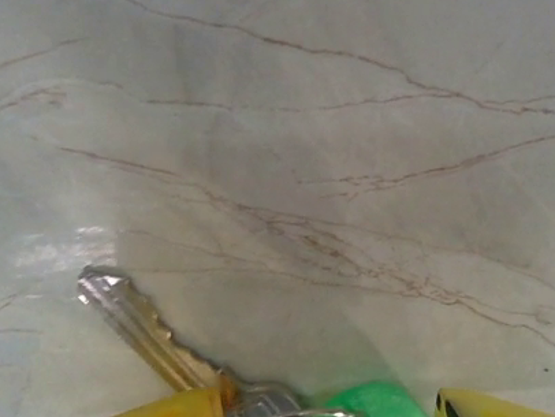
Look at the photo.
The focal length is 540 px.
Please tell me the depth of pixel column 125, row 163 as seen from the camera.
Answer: About 8.2 cm from the camera.
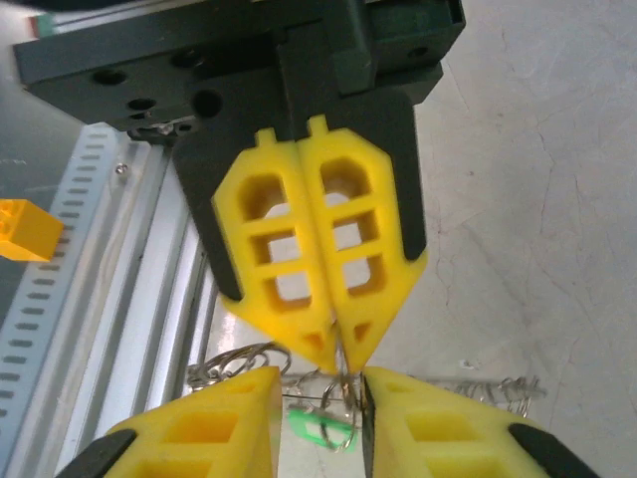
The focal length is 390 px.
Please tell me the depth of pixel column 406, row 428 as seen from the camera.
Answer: About 6.4 cm from the camera.
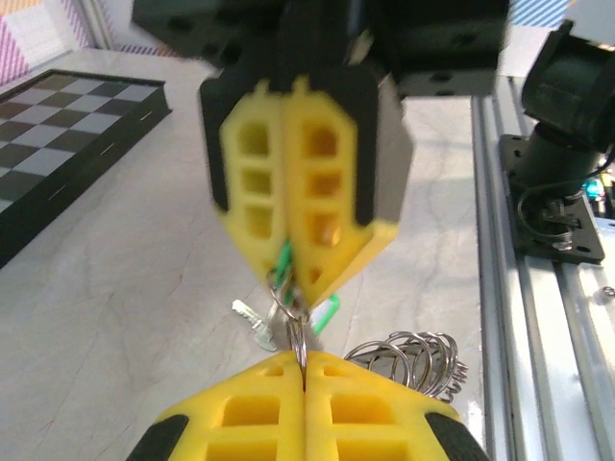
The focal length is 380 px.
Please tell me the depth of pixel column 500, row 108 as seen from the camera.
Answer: About 53.1 cm from the camera.
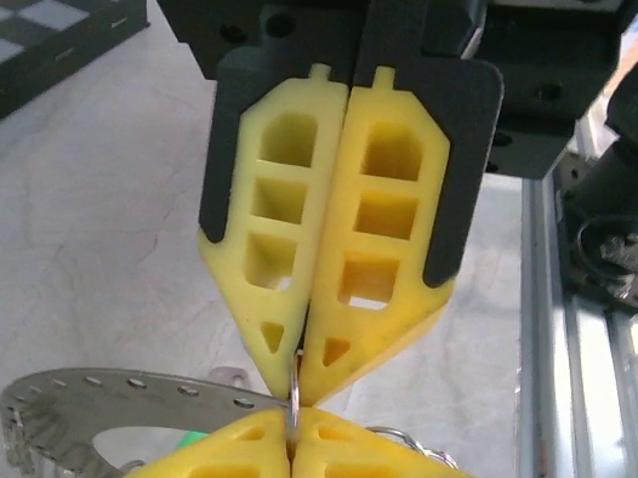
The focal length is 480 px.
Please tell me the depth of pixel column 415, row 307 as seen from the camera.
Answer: About 8.6 cm from the camera.
